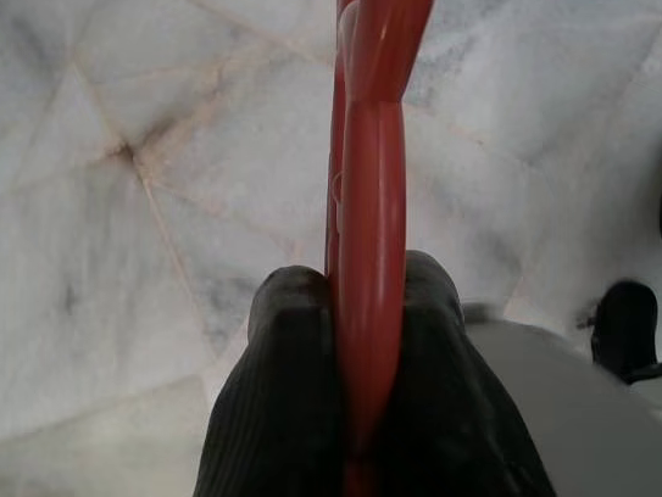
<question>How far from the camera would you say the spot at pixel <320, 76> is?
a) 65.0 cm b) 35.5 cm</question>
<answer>a) 65.0 cm</answer>
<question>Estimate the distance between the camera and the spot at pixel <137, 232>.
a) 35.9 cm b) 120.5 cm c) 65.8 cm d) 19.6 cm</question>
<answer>c) 65.8 cm</answer>
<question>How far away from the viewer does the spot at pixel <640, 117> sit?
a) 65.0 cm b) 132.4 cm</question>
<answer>a) 65.0 cm</answer>
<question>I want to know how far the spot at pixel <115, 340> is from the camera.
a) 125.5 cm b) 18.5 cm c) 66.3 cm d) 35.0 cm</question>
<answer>c) 66.3 cm</answer>
